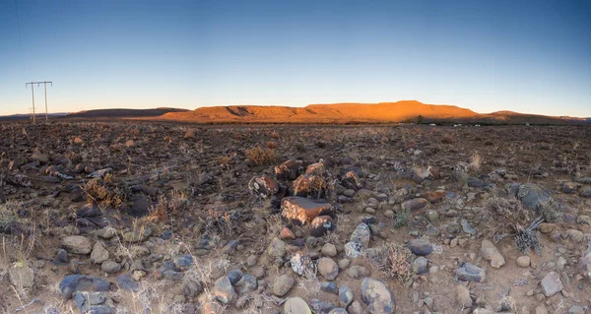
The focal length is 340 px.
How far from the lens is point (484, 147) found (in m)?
11.1

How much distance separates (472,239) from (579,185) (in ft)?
8.86

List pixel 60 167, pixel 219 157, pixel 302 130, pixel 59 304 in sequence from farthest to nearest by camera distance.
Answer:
pixel 302 130, pixel 219 157, pixel 60 167, pixel 59 304

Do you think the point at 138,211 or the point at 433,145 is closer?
the point at 138,211

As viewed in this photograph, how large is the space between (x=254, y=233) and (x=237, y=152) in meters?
5.84

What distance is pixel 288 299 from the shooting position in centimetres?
314

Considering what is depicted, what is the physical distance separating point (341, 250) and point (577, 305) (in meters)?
2.18

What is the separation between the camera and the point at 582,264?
336 centimetres

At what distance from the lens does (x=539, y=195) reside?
4508 millimetres

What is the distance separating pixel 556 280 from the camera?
3.21 meters

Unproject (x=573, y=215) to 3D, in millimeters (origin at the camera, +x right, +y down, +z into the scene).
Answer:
(3385, 707, 4129)

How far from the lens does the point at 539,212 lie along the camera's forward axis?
4.06 m

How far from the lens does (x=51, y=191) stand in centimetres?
563

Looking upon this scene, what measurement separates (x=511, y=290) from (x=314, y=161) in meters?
4.94

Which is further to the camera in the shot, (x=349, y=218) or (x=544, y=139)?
(x=544, y=139)

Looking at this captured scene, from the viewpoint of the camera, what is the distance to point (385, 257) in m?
3.55

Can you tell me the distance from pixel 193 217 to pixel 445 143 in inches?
420

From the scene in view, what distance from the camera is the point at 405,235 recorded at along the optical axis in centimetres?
412

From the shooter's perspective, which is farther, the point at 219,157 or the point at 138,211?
the point at 219,157

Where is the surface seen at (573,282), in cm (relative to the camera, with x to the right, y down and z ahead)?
(266, 121, 324)

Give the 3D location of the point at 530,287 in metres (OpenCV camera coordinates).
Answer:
(2.25, 1.26, 3.25)

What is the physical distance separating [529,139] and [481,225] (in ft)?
42.5

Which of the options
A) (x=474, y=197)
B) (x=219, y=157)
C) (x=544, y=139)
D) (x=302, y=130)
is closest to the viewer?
(x=474, y=197)
